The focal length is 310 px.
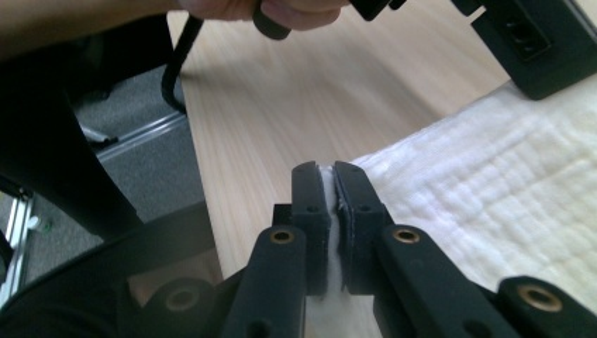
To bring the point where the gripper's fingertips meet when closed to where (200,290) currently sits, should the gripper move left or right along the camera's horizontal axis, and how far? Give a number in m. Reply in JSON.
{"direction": "left", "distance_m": 0.027}

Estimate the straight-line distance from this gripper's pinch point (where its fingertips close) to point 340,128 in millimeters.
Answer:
84

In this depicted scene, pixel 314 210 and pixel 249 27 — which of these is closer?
pixel 314 210

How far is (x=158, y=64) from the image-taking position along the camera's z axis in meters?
1.278

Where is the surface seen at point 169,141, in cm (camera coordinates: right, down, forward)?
(-49.9, -10.5, 118.8)

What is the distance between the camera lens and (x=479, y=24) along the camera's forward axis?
124mm

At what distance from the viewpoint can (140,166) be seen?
114.5 centimetres

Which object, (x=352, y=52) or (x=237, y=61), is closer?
(x=352, y=52)

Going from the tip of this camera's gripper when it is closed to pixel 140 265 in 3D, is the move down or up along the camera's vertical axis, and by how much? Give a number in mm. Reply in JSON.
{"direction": "down", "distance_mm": 100}

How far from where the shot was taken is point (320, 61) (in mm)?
231

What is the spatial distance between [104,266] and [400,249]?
38.3cm

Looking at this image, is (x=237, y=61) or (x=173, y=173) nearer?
(x=237, y=61)

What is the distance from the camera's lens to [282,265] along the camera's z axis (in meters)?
0.060

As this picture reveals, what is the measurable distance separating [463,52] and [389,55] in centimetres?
4.8

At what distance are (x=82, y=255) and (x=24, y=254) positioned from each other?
0.958 metres

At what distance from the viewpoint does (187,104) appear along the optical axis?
0.769 ft

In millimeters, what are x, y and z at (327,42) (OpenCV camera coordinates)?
(23, -99, 242)

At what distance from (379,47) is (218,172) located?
0.483 feet

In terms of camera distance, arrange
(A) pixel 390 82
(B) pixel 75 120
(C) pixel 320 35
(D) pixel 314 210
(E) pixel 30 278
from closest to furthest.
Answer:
(D) pixel 314 210, (A) pixel 390 82, (C) pixel 320 35, (B) pixel 75 120, (E) pixel 30 278

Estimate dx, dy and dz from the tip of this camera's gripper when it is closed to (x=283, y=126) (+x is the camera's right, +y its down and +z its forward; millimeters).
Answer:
(-18, -34, 88)

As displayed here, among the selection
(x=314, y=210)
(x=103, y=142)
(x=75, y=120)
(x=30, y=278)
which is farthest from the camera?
(x=103, y=142)

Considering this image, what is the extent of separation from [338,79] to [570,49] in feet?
0.417

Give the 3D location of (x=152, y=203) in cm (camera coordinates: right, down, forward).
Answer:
(-49.2, 11.9, 103.5)

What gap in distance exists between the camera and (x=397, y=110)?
188 millimetres

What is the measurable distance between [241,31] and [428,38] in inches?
6.31

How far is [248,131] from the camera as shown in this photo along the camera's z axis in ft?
0.673

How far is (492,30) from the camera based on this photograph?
0.123 metres
